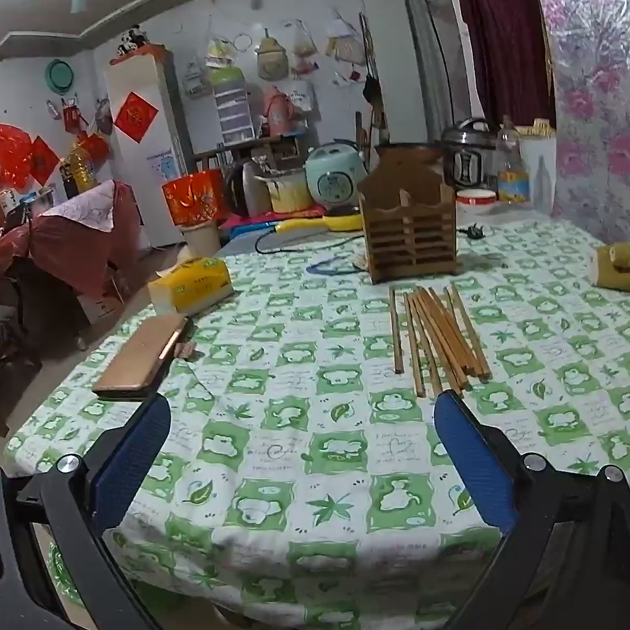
Swinging the camera left or right would put the yellow tissue pack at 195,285 farther from the centre of view. Which is it? right
If the yellow tissue pack were slid sideways to the nearer side edge of the photo, which edge would it reach, left or right? left
Which side edge, right or left, could the brown phone case at 130,373 reach only after the longer sideways trip? right
Scanning this image right to left, as in Arabic, would you reach the brown phone case at 130,373 after or before the centre? after
